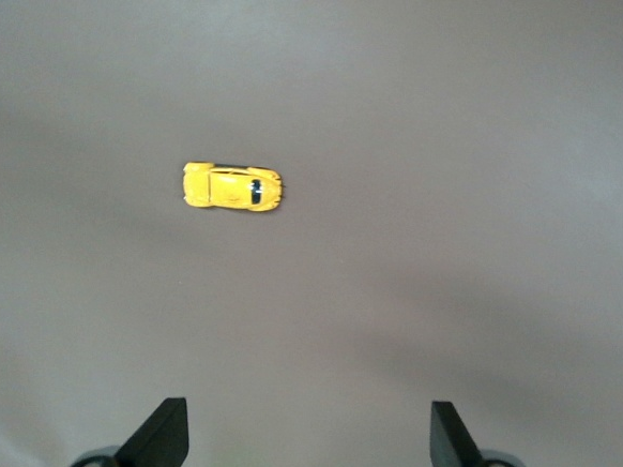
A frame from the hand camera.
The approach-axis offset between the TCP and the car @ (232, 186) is 0.274 m.
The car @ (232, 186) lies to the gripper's left.
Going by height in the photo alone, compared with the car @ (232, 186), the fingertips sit lower.
